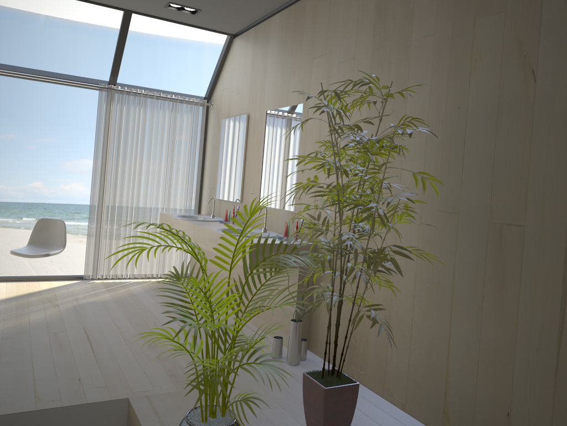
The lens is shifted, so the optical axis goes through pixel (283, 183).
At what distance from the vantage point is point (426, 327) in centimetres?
260

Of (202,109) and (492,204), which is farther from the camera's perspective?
(202,109)

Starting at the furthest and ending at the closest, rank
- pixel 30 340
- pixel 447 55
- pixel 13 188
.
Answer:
pixel 13 188 → pixel 30 340 → pixel 447 55

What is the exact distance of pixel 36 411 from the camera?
2.38 m

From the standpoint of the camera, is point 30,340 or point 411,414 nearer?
point 411,414

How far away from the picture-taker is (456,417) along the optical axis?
238 centimetres

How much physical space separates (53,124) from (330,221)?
1312cm

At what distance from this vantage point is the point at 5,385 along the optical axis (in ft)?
8.60

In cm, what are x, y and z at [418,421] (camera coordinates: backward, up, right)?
(-258, -125, 71)

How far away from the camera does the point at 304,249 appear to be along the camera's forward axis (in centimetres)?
353

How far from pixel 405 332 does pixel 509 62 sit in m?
1.50

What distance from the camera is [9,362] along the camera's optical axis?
293 centimetres

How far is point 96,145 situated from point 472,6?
4035 mm

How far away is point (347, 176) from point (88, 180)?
13917 mm

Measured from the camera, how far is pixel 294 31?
4111 millimetres

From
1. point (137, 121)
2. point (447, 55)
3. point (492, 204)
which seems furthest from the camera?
point (137, 121)

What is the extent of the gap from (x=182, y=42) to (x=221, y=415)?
14750 millimetres

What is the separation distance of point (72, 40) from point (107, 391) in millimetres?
14014

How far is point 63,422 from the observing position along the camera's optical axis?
2433mm

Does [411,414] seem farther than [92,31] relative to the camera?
No

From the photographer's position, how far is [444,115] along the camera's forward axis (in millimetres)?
2591

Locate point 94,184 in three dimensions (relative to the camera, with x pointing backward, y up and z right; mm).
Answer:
(-5186, -9, -2001)

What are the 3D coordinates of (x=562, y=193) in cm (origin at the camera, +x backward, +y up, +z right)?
(-200, -4, 114)
